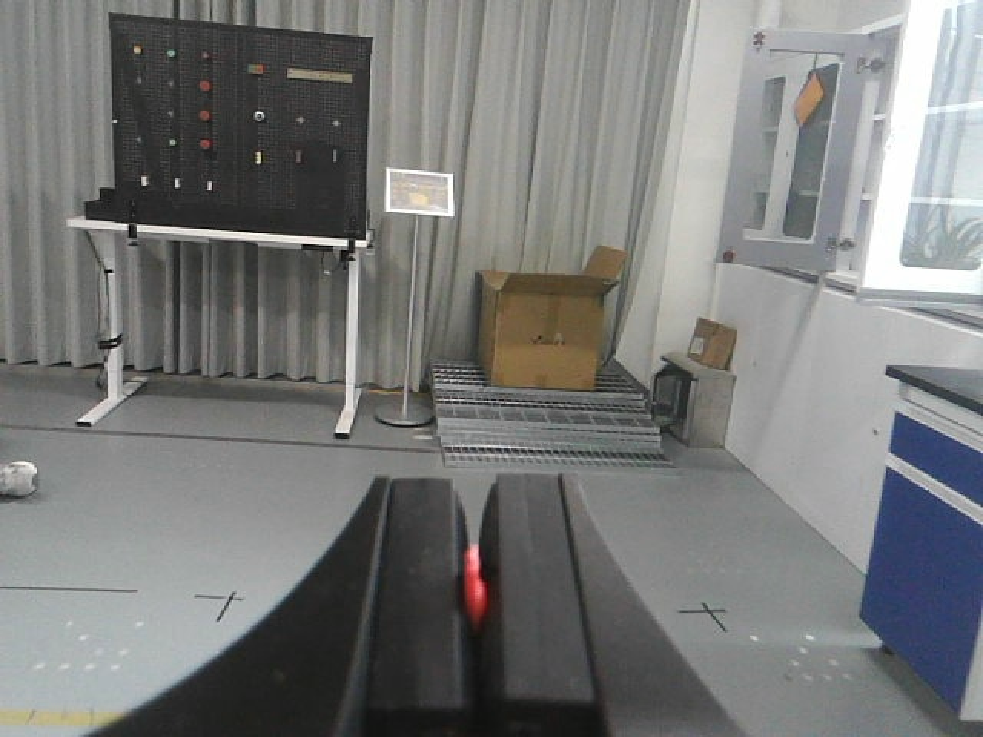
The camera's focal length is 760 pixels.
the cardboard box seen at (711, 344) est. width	19 centimeters
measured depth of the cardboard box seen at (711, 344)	343 centimeters
